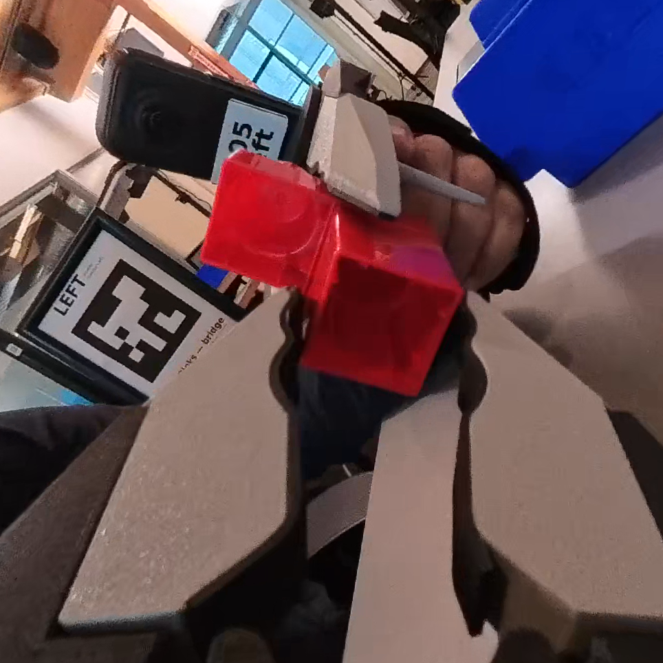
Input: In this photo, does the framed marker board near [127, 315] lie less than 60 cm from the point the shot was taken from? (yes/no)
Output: No.
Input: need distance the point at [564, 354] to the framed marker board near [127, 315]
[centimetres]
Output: 81.2 cm.
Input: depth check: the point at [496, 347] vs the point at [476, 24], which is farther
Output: The point at [476, 24].
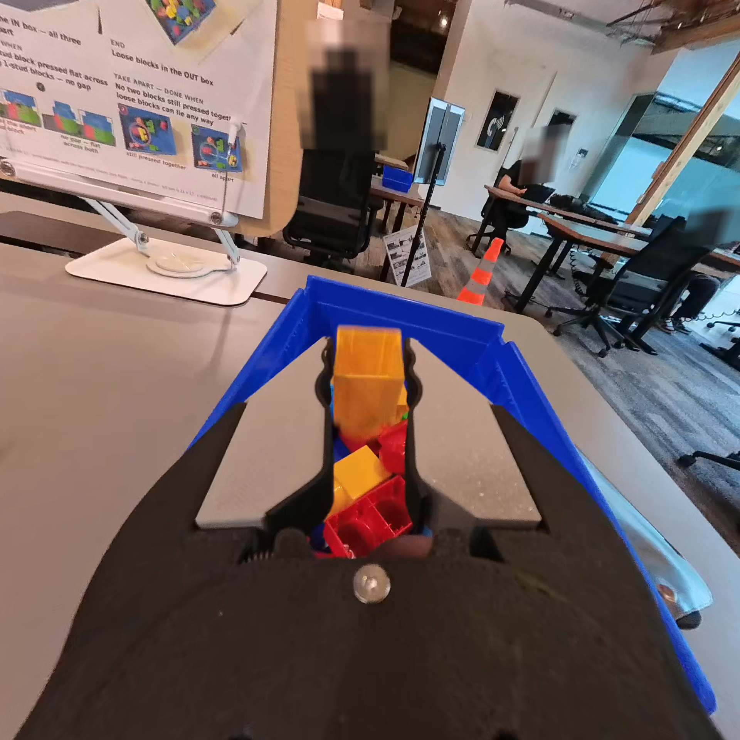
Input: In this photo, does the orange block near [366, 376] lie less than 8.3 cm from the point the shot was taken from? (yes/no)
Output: No.
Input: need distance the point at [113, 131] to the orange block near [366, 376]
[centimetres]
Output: 38.2 cm.
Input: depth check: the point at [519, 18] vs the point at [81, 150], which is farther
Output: The point at [519, 18].
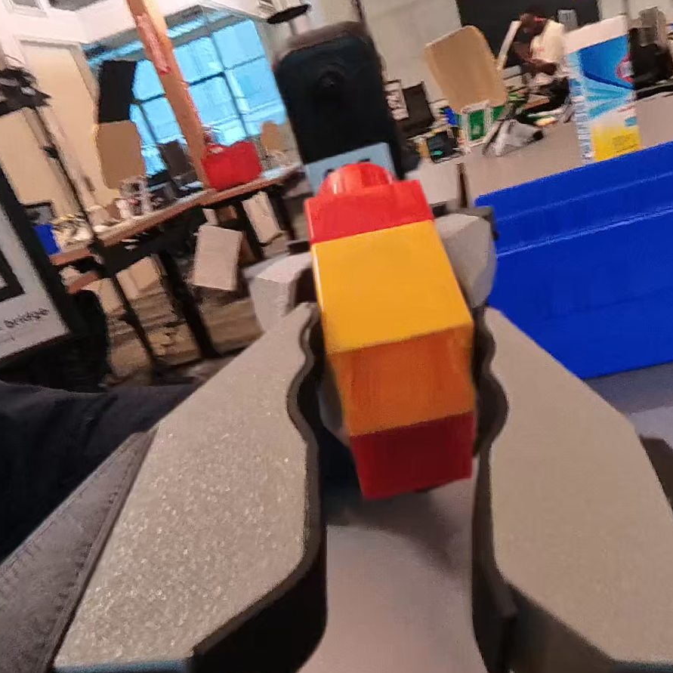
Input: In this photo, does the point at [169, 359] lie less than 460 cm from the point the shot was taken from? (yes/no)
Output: Yes.
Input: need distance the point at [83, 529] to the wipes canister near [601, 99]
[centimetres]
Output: 95.9 cm.
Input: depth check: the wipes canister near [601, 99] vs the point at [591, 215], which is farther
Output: The wipes canister near [601, 99].
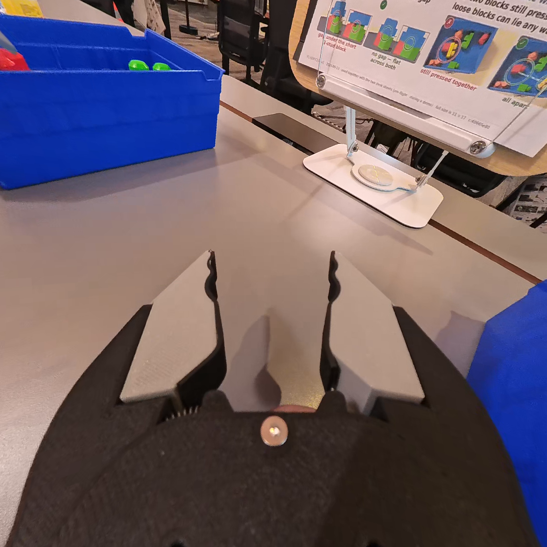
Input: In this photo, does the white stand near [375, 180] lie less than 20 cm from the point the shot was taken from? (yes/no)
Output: No.
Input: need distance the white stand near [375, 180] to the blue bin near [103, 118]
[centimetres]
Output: 38.5 cm.
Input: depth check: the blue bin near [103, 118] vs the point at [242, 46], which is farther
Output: The point at [242, 46].
